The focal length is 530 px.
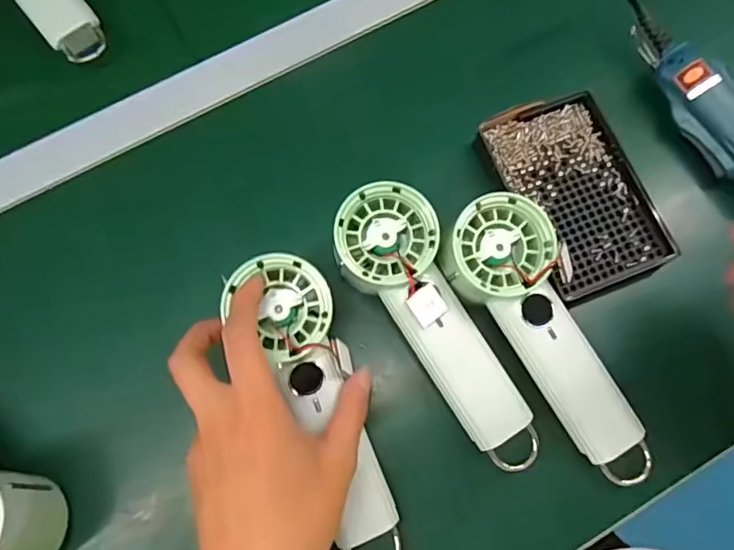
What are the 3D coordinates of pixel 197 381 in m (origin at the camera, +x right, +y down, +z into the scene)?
(-0.091, 0.057, 0.281)

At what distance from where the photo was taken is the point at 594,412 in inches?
12.62

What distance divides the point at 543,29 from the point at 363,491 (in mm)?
448

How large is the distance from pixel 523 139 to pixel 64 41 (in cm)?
36.0

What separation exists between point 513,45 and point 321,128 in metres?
0.21

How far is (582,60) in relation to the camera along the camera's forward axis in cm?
49.9

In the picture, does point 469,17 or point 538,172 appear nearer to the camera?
point 538,172

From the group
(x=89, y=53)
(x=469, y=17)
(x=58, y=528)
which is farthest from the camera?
(x=469, y=17)

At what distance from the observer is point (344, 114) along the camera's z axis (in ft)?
1.82

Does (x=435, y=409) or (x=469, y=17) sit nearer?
(x=435, y=409)

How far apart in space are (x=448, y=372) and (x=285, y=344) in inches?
4.04

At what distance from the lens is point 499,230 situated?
1.075 ft

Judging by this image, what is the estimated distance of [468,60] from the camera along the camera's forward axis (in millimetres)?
539

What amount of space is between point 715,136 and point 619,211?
8.9 cm

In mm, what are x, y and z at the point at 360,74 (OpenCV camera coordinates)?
(-7, -206, 546)

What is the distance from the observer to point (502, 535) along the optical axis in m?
0.32

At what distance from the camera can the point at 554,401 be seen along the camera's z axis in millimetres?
332

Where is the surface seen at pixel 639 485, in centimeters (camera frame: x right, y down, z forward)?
(17.0, 13.2, 32.3)

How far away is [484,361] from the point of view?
333mm

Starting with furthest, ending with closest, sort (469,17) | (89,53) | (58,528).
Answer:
(469,17)
(89,53)
(58,528)

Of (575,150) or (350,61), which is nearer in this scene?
(575,150)

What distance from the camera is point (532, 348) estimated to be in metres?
0.33

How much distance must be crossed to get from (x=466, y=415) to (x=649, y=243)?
17.7cm
